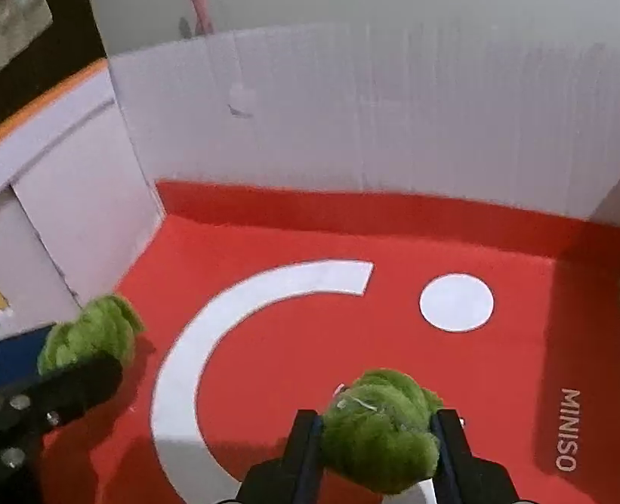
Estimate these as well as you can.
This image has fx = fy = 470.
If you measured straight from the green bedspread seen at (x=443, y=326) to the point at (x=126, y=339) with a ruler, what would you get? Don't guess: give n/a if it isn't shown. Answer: n/a
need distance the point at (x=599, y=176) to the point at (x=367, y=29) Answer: 11.3 cm
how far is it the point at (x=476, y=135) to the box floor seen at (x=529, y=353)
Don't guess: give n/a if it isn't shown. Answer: 9.3 cm
